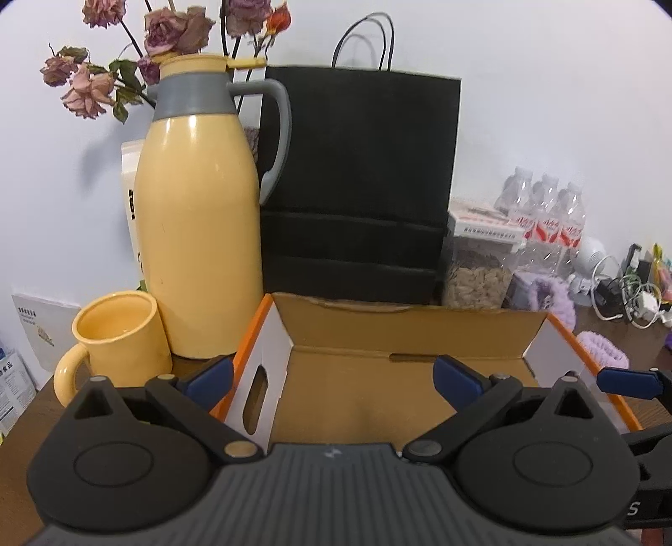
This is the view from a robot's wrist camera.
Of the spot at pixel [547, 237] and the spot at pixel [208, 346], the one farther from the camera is the spot at pixel [547, 237].
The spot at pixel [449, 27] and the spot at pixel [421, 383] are 534 mm apart.
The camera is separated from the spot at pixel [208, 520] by 37 mm.
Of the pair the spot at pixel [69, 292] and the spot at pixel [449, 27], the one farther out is the spot at pixel [69, 292].
